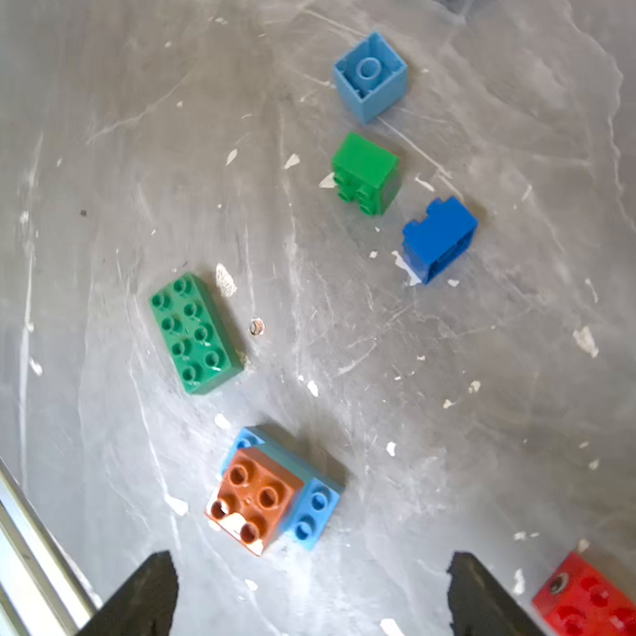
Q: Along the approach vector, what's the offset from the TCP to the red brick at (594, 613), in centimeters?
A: 4.5 cm
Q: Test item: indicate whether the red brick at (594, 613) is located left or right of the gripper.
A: right
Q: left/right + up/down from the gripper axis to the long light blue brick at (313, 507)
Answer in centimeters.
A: right 0.4 cm, then down 6.9 cm
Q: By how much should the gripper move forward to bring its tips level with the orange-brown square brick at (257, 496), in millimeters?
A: 74 mm
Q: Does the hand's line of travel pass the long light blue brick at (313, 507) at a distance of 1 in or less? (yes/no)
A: no
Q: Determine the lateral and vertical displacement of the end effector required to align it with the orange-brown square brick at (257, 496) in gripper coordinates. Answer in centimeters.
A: left 2.3 cm, then down 5.2 cm
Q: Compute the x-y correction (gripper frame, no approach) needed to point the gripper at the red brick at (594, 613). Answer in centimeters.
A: right 12.7 cm, then down 8.6 cm
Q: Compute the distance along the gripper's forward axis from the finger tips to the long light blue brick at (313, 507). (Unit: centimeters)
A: 8.4 cm
